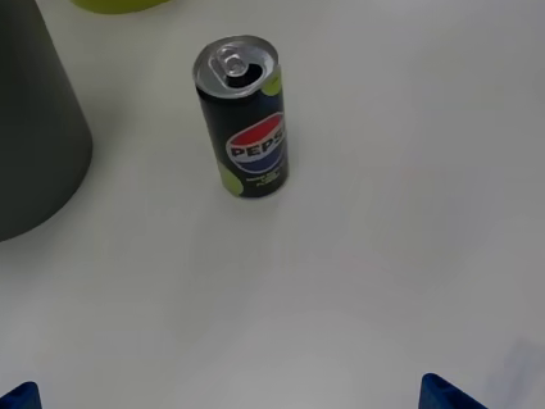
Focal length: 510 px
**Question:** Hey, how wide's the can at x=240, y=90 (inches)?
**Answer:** 2.0 in

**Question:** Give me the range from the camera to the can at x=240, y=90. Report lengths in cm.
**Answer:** 28.9 cm

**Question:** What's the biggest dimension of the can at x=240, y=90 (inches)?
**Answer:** 4.3 in

